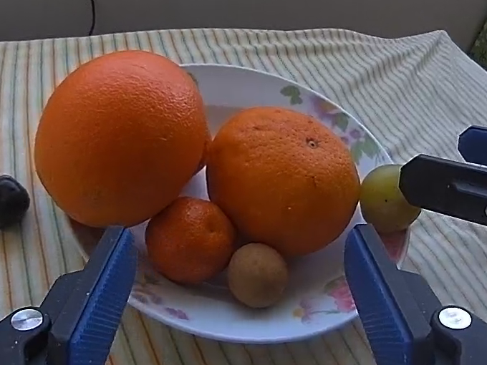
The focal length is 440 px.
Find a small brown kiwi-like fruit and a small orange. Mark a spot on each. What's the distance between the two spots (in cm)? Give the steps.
Small brown kiwi-like fruit: at (258, 271), depth: about 16.9 cm
Small orange: at (191, 239), depth: about 17.0 cm
Gap in the image plane: about 3.0 cm
Depth gap = 17.0 - 16.9 = 0.1 cm
Total distance = sqrt(gap in the image plane^2 + depth gap^2) = sqrt(3.0^2 + 0.1^2) = 3.0 cm
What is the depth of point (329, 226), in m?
0.185
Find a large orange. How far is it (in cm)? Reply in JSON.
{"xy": [119, 139], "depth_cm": 14.7}
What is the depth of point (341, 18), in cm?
67.2
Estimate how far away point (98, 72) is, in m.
0.158
